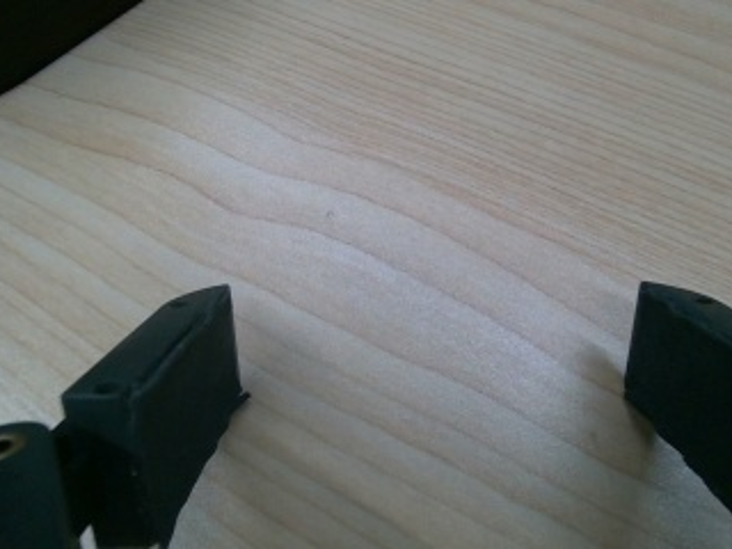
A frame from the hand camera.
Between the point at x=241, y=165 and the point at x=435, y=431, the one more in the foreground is the point at x=435, y=431.
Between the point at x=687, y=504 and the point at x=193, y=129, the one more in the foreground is the point at x=687, y=504.
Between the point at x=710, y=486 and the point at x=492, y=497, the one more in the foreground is the point at x=710, y=486.
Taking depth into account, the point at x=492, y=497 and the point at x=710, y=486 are 3.6 cm apart.
